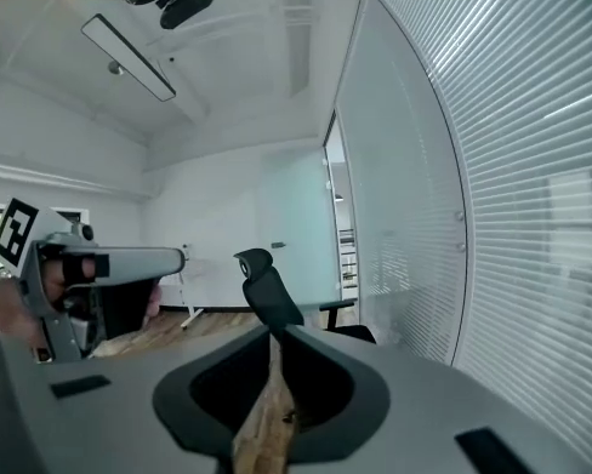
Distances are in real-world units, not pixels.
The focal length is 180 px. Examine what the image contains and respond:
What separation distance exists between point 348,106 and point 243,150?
1.882 meters

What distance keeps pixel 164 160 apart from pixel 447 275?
153.87 inches

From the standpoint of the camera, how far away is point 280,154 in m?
2.631

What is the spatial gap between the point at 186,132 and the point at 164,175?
86.6 cm

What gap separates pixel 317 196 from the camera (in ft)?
8.618

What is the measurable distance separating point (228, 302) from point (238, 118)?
3.062 metres

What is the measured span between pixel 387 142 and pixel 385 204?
1.149ft

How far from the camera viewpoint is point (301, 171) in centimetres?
262.7

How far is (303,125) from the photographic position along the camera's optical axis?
2.654 m

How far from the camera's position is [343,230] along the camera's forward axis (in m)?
2.766

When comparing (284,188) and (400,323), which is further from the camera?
(284,188)

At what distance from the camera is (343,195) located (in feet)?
8.890

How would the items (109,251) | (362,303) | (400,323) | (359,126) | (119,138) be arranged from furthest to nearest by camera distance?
(119,138) > (362,303) > (359,126) > (400,323) > (109,251)

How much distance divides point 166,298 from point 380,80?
3867 millimetres

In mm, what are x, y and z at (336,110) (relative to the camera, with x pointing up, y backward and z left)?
(1251, -1604, -423)

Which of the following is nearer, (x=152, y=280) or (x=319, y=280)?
(x=152, y=280)

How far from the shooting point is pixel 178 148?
2.674 meters

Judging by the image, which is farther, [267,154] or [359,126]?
[267,154]

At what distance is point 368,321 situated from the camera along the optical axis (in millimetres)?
1435

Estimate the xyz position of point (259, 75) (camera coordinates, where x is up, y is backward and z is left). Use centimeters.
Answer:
(248.1, -222.4, 51.6)

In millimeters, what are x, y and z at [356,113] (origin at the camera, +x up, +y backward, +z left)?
(914, -1187, -460)

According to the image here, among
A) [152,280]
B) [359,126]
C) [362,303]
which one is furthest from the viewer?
[362,303]

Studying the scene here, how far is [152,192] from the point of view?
2600mm
